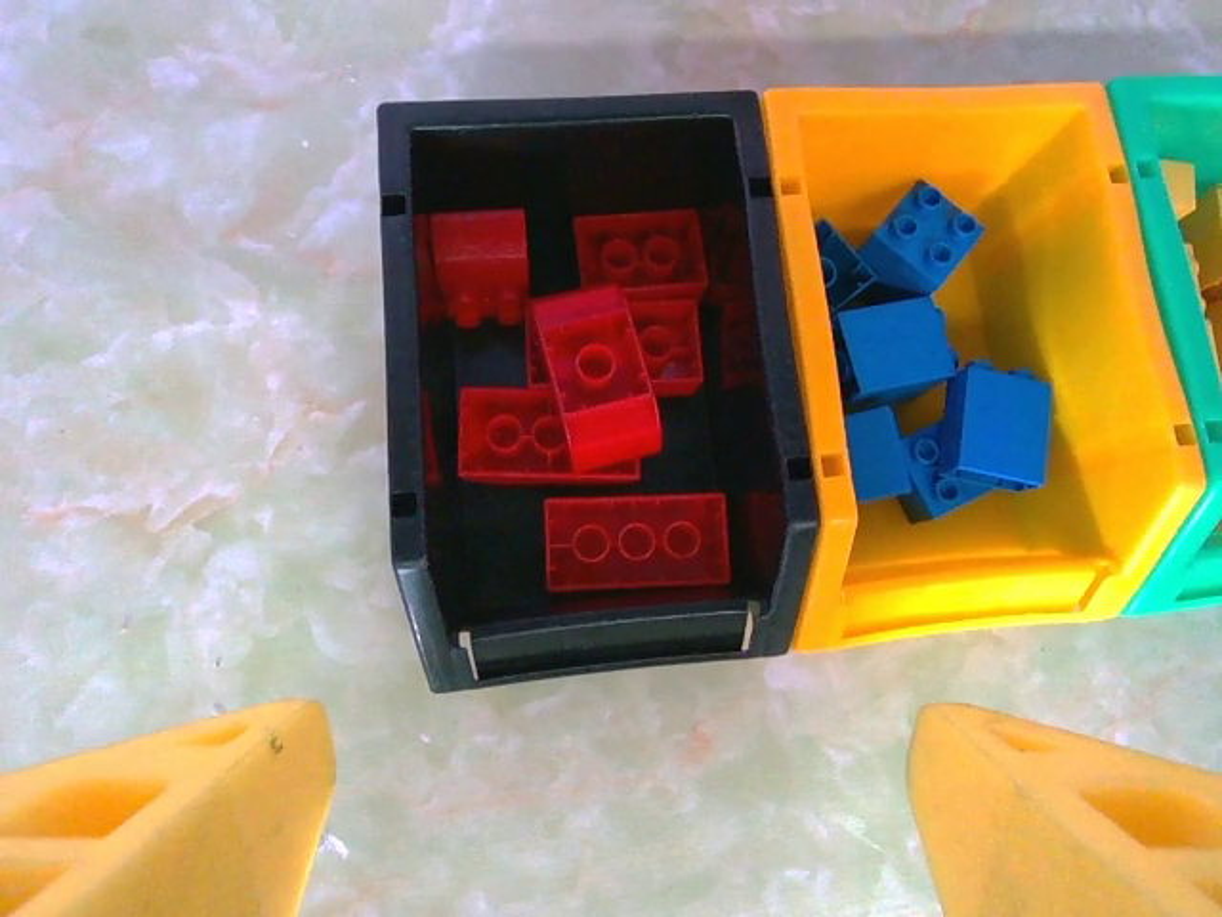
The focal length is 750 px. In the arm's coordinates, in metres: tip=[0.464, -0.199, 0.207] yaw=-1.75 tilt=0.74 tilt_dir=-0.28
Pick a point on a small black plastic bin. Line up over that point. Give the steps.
Small black plastic bin: at (562, 161)
Where the gripper would land: (574, 656)
Gap right in the image ≈ -0.010 m
Gap up in the image ≈ 0.160 m
Image right, in the arm's axes = (cos(yaw), sin(yaw)) = (cos(-1.75), sin(-1.75)) = (-0.178, -0.984)
Image up, in the arm's axes = (-sin(yaw), cos(yaw)) = (0.984, -0.178)
Move = gap right * image right + gap up * image up = -0.010 * (-0.178, -0.984) + 0.160 * (0.984, -0.178) = (0.159, -0.019) m
Target = tip + move = (0.464, -0.199) + (0.159, -0.019) = (0.623, -0.218) m
Distance to move = sqrt(0.159^2 + (-0.019)^2) = 0.160 m
Lined up already (within 0.02 m)? 0.160 >= 0.02, so no
